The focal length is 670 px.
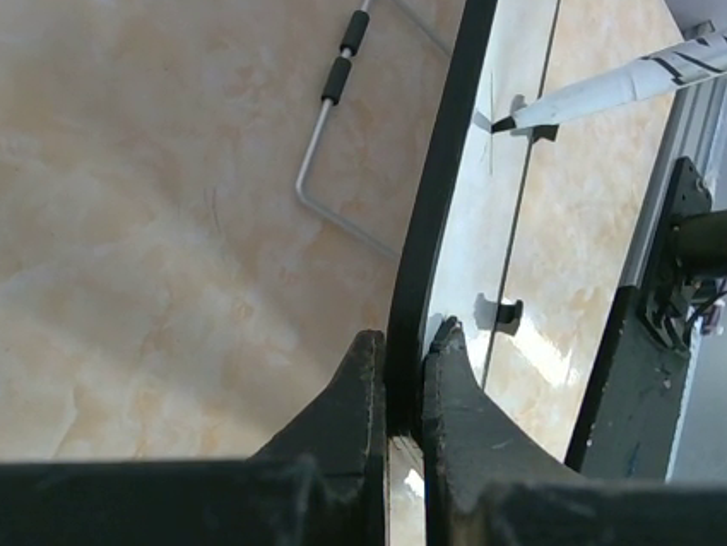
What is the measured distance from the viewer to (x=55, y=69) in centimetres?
27.1

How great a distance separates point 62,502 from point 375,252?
13.29 inches

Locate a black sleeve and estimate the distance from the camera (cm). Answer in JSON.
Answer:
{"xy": [341, 62], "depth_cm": 36.8}

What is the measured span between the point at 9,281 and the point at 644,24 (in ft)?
2.014

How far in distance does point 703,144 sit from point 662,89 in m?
0.616

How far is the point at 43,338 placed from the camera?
0.261 metres

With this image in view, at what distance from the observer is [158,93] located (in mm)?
299

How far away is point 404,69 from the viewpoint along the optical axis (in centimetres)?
40.4

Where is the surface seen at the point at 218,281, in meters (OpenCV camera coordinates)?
(-0.066, 0.004, 0.311)

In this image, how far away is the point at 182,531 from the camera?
3.8 centimetres

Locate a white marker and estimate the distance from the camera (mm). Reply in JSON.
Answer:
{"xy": [686, 62], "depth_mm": 158}

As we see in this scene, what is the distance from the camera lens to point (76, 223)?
0.272 metres

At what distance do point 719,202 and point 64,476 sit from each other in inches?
31.30

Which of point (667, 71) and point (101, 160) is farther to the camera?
point (101, 160)

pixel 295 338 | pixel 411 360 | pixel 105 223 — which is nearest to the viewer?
pixel 411 360

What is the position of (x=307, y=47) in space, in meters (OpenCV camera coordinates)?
(-0.030, -0.121, 0.356)

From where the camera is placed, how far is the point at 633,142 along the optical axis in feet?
1.965

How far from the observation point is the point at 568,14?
541 millimetres

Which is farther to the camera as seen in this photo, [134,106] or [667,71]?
[134,106]
